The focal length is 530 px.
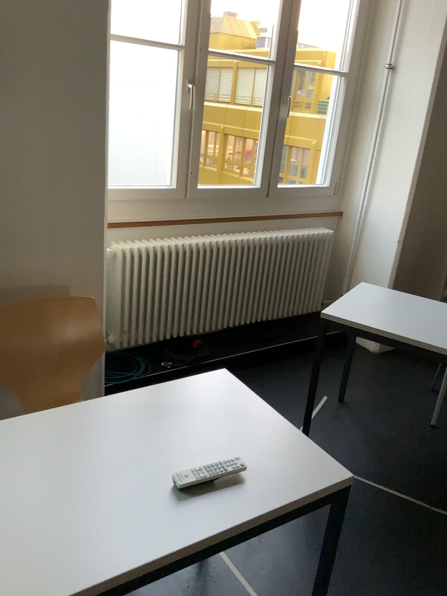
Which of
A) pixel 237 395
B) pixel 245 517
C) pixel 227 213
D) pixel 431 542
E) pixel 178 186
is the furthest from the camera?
pixel 227 213

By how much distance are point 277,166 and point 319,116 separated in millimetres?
880

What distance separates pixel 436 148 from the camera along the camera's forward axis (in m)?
3.31

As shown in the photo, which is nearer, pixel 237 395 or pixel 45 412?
pixel 45 412

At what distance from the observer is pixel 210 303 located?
3.27 m

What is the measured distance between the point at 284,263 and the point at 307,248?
196 millimetres

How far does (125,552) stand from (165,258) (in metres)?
2.05

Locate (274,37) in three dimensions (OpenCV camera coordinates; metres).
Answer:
(0.31, -1.55, 3.11)

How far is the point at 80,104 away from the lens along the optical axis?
201 centimetres

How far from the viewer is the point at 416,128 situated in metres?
3.26

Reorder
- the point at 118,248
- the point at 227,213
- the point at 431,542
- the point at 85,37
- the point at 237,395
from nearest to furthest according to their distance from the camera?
the point at 237,395 → the point at 85,37 → the point at 431,542 → the point at 118,248 → the point at 227,213

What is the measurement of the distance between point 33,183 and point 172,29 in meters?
1.24

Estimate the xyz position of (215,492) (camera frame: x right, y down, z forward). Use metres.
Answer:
(-0.02, 0.45, 1.24)

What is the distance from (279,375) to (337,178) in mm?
1490

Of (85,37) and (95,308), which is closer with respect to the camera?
(85,37)

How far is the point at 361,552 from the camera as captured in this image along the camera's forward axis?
6.71ft

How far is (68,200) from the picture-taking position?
6.99 feet

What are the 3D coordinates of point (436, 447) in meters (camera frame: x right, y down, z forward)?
(1.09, 0.76, 2.72)

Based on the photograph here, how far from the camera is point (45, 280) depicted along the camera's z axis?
2.19 m

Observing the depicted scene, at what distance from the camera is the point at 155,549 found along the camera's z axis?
3.50 ft

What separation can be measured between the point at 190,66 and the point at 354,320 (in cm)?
160

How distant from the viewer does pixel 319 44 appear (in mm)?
3834

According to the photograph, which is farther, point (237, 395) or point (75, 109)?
point (75, 109)
